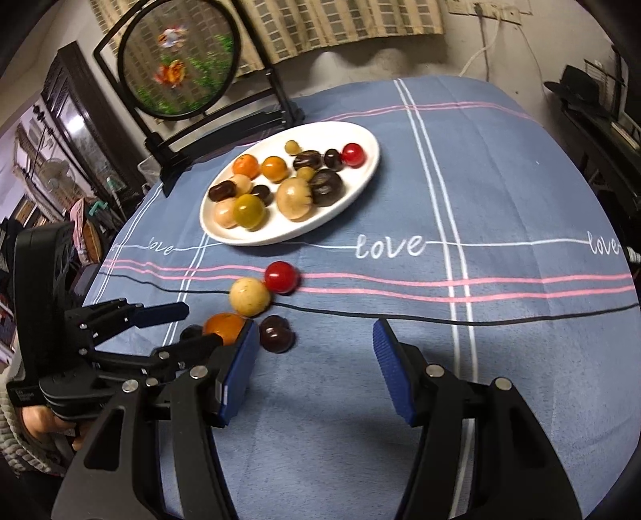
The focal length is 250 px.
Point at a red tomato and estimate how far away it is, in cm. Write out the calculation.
Location: (281, 275)
Endpoints: (264, 277), (299, 277)
Span in the image = 299 − 264 = 35 px
Actual span ≈ 3.2 cm
Depth = focal length × actual span ÷ span in the image = 250 × 3.2 ÷ 35 = 22.9 cm
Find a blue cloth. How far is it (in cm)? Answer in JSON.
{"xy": [472, 197], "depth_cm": 20.7}
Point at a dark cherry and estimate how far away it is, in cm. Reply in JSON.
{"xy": [225, 190], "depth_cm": 29.4}
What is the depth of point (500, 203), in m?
0.19
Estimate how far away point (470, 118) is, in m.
0.27
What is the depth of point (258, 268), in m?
0.26
